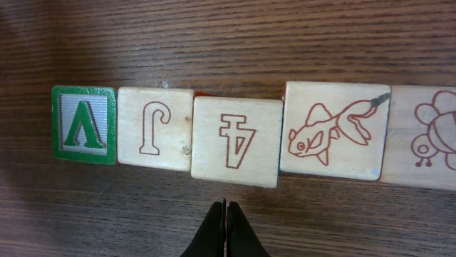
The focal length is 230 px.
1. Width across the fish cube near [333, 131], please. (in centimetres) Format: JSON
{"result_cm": 3.0}
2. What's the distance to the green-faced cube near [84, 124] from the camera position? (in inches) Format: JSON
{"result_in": 3.5}
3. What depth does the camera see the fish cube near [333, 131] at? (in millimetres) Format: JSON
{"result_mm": 70}
